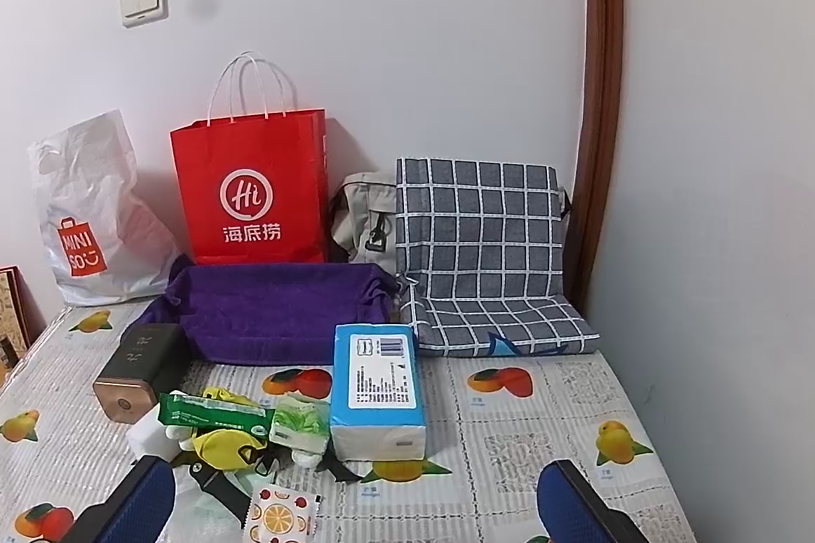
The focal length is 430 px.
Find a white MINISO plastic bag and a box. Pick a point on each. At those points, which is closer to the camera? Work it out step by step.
White MINISO plastic bag: pixel (108, 251), depth ≈ 59.1 cm
Box: pixel (376, 416), depth ≈ 39.1 cm
Depths: 39.1 < 59.1
Closer: box
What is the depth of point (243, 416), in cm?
42.5
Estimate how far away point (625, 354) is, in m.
0.665
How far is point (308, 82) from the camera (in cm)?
63.6
